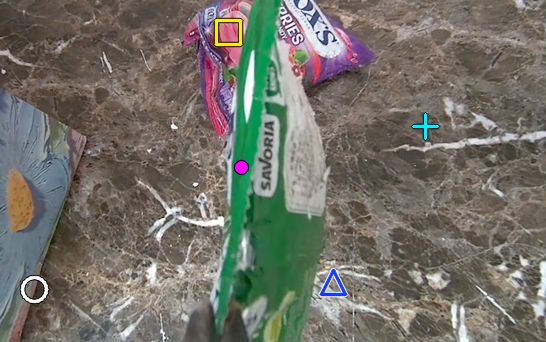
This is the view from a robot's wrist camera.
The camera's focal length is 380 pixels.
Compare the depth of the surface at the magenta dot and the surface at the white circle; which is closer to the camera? The surface at the magenta dot.
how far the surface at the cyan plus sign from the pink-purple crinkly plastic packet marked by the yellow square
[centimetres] 18.6 cm.
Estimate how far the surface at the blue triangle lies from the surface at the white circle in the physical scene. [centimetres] 24.0 cm.
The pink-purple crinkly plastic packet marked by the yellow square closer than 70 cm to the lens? Yes.
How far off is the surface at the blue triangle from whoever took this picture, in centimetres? 32.0 cm.
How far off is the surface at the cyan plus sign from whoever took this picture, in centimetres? 34.8 cm.
